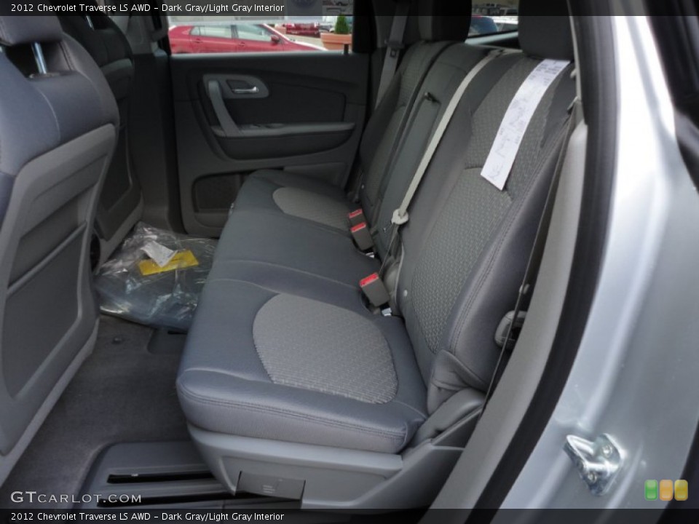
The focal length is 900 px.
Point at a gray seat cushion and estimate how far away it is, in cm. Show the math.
Position in the image: (299, 370)
Endpoints: (188, 346), (424, 398)
Apparent size = sqrt((424 - 188)^2 + (398 - 346)^2) = 242 px
Actual size: about 47.5 cm
Depth = focal length * actual size / apparent size = 900 * 47.5 / 242 = 176.7 cm
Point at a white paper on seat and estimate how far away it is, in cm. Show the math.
Position in the image: (518, 121)
Endpoints: (488, 180), (550, 60)
Apparent size = sqrt((550 - 488)^2 + (180 - 60)^2) = 135 px
Actual size: about 26.5 cm
Depth = focal length * actual size / apparent size = 900 * 26.5 / 135 = 176.7 cm
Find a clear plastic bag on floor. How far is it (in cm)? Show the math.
Position in the image: (154, 287)
Endpoints: (100, 300), (212, 257)
Apparent size = sqrt((212 - 100)^2 + (300 - 257)^2) = 120 px
Actual size: about 35.9 cm
Depth = focal length * actual size / apparent size = 900 * 35.9 / 120 = 269.2 cm
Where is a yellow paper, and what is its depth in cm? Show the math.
Position in the image: (171, 266)
Endpoints: (140, 269), (196, 257)
Apparent size = sqrt((196 - 140)^2 + (269 - 257)^2) = 57 px
Actual size: about 18.0 cm
Depth = focal length * actual size / apparent size = 900 * 18.0 / 57 = 284.2 cm
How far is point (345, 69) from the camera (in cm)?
318.9
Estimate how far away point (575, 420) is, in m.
1.376
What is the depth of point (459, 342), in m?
1.634
